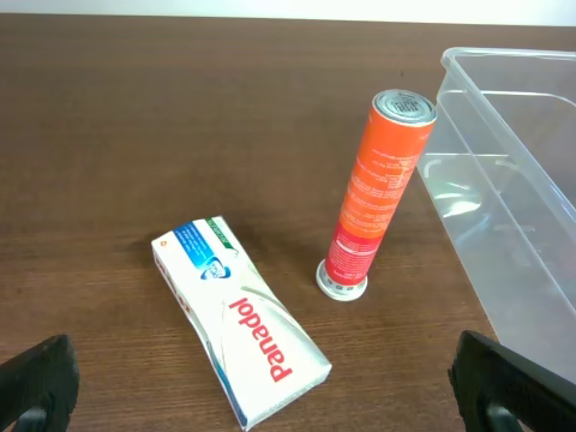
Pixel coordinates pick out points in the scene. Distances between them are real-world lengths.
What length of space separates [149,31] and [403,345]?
485mm

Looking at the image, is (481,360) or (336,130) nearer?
(481,360)

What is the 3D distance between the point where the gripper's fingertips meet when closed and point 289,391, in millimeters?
109

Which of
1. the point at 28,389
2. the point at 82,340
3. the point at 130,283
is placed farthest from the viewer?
the point at 130,283

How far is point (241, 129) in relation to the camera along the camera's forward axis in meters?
0.378

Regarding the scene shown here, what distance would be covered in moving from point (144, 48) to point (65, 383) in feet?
1.538

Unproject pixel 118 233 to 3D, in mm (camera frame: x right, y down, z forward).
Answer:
(-124, 13, 277)

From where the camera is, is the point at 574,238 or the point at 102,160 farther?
the point at 102,160

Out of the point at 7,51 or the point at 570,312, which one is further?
the point at 7,51

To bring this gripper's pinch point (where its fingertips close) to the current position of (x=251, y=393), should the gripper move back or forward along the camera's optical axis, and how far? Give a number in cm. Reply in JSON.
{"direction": "forward", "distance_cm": 9.2}

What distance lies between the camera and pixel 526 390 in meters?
0.072

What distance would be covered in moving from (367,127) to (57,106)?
337mm

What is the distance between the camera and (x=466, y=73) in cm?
28.3

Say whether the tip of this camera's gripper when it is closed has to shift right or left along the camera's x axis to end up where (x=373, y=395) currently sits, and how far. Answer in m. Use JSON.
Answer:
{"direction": "right", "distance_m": 0.054}

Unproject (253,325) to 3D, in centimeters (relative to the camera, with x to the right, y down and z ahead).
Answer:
(-1.8, 5.8, 20.7)

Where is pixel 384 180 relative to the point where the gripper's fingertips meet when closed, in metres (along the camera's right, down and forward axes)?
(0.050, -0.050, 0.088)

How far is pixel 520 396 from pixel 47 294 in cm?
25.6

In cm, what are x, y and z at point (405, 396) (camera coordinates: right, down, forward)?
(6.6, 10.3, 22.4)

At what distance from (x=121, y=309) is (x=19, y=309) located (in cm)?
6.2

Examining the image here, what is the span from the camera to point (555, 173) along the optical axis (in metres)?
0.351

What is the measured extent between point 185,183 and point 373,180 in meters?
0.184

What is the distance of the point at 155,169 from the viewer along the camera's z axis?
326 mm

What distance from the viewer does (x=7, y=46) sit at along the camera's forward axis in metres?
0.441

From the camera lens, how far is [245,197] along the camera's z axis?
0.316 metres

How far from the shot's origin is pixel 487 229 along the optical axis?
27.2 centimetres

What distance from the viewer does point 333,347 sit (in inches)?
9.38

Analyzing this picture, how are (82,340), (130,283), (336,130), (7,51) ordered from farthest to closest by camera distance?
(7,51) > (336,130) > (130,283) > (82,340)
